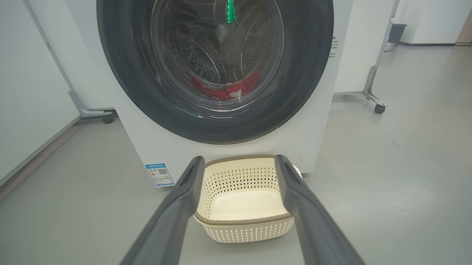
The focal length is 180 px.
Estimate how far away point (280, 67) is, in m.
0.450
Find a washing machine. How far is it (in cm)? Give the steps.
Location: (223, 64)
Endpoints: (110, 93), (332, 93)
Apparent size = 332 − 110 = 222 px
True size ≈ 58.9 cm
Depth = focal length × true size ÷ apparent size = 180 × 58.9 ÷ 222 = 47.8 cm
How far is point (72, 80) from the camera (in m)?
0.976
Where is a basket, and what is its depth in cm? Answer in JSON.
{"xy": [235, 223], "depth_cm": 40.2}
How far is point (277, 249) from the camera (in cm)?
49.0
